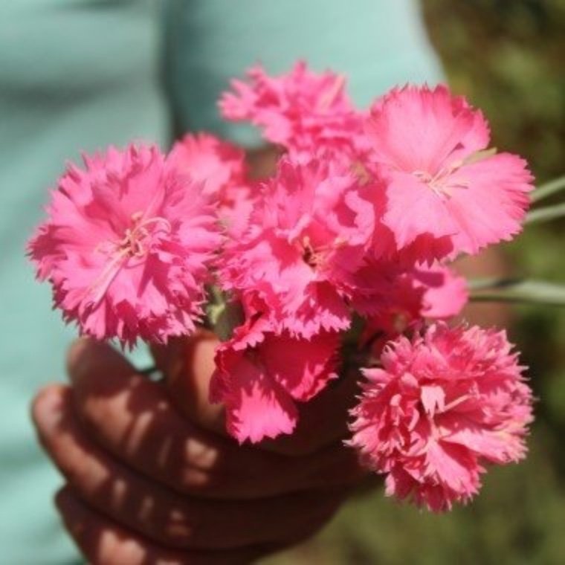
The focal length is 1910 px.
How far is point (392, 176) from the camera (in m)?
0.43
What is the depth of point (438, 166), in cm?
44.1
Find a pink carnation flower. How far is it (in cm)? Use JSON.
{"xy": [127, 247], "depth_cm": 44.5}
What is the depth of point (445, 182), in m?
0.44
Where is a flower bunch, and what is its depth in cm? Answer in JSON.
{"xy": [315, 267], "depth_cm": 44.4}
